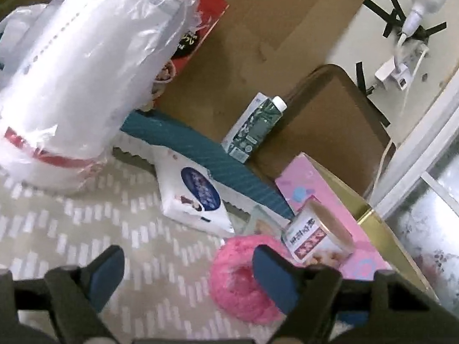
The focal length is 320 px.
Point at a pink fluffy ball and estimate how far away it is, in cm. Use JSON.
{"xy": [237, 293], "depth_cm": 18.4}
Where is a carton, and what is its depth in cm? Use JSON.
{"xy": [255, 128], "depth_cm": 51.4}
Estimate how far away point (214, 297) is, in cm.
19.6
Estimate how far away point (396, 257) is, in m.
0.548
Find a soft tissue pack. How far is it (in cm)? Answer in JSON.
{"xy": [192, 195], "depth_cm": 26.8}
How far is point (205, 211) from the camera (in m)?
0.263
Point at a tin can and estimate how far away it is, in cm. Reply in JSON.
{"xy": [317, 238], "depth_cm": 32.0}
